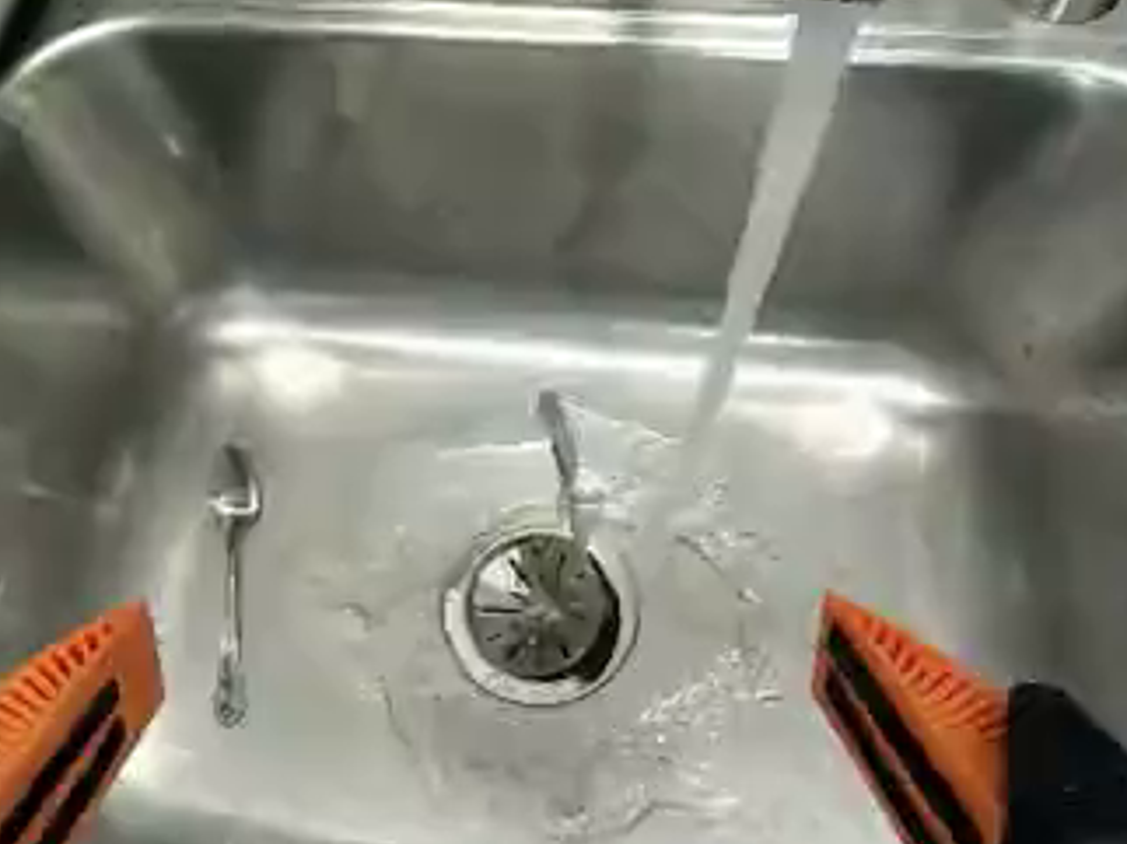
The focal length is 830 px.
If the arm reached for the image centre instead of the spoon near [232, 495], which way would it need to shift to reach the spoon near [232, 495], left or right?
=> Left.
In the camera image, is it false that the drain near [537, 618] isn't on the spoon near [232, 495]'s right?
=> Yes.
